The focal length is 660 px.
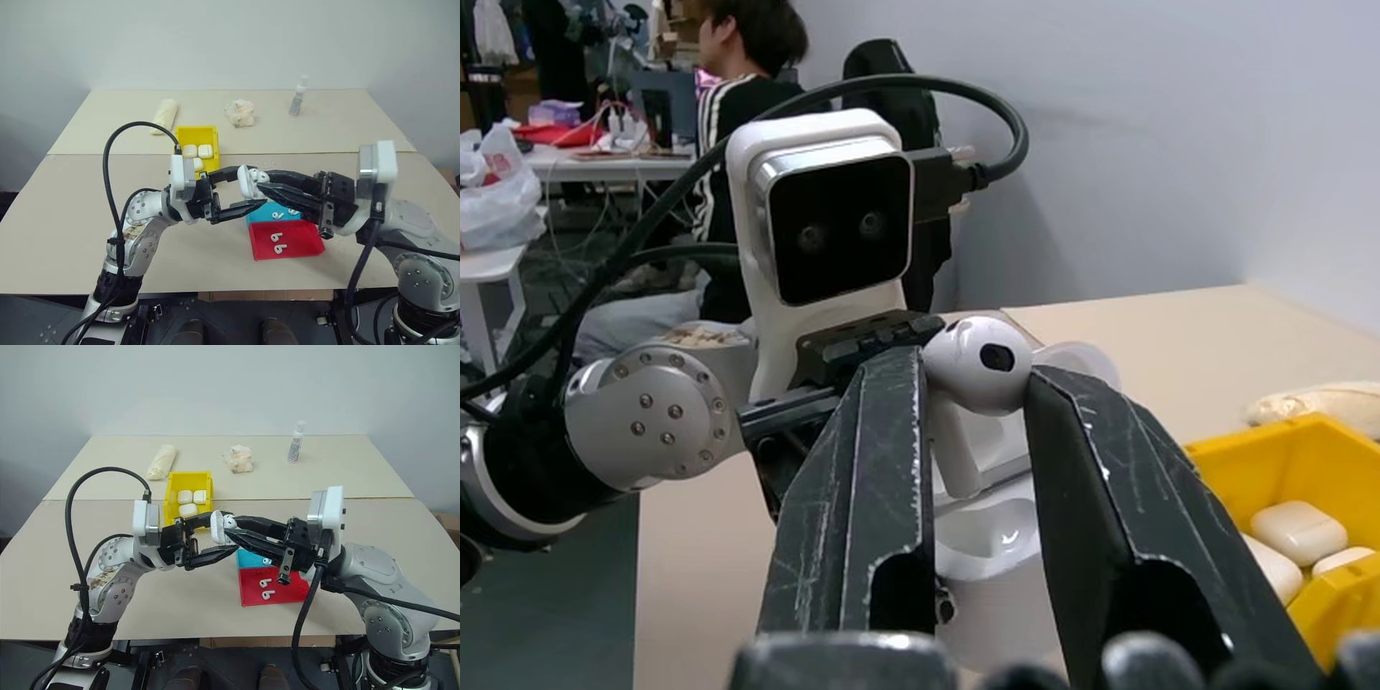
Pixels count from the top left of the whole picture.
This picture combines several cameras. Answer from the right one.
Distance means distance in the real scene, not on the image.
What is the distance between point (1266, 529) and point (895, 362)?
0.391 meters

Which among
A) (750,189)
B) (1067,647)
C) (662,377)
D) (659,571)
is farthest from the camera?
(659,571)

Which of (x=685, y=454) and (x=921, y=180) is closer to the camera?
(x=921, y=180)

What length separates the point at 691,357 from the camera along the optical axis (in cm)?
25.7

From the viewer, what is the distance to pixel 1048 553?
0.267ft

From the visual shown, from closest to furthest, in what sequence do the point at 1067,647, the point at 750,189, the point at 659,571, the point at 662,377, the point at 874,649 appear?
the point at 874,649 < the point at 1067,647 < the point at 750,189 < the point at 662,377 < the point at 659,571

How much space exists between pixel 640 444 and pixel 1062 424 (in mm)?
226

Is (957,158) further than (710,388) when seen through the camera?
No

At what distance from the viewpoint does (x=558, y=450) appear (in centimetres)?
26.8

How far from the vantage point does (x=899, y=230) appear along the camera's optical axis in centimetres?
18.6

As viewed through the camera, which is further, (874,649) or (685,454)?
(685,454)

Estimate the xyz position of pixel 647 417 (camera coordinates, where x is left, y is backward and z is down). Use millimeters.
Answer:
(107, -259, 28)

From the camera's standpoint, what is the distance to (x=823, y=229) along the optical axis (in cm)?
17.7

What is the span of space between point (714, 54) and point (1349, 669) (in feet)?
4.797

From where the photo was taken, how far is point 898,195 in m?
0.182

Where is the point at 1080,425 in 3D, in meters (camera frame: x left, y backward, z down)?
(-0.018, -0.074, 0.009)

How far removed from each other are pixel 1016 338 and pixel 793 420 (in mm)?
80

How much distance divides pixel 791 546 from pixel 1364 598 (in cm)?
32.7

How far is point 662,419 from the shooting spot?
10.19 inches

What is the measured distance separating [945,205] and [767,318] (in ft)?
0.217

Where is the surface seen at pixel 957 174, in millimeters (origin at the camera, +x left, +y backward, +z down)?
(-12, -207, -54)

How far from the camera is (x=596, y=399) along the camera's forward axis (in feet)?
0.856

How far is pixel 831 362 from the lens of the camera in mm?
176
